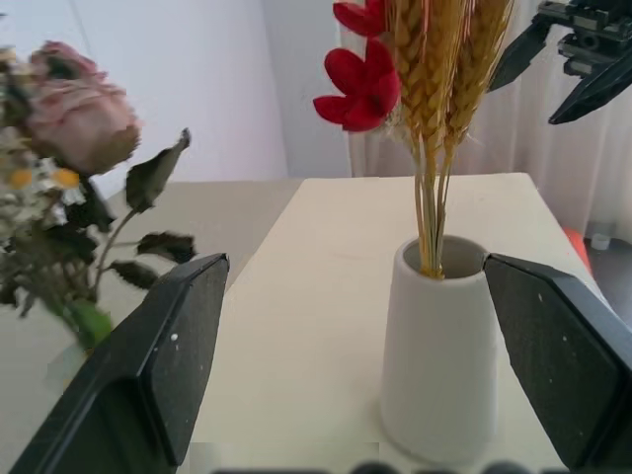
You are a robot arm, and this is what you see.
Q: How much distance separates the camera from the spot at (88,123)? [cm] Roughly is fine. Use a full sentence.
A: Judging by eye, the spot at (88,123) is 16cm from the camera.
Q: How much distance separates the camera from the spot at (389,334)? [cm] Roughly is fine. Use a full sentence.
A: Judging by eye, the spot at (389,334) is 24cm from the camera.
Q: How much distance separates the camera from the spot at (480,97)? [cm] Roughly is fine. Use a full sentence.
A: Judging by eye, the spot at (480,97) is 13cm from the camera.
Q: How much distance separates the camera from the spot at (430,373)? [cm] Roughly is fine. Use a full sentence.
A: Judging by eye, the spot at (430,373) is 22cm from the camera.
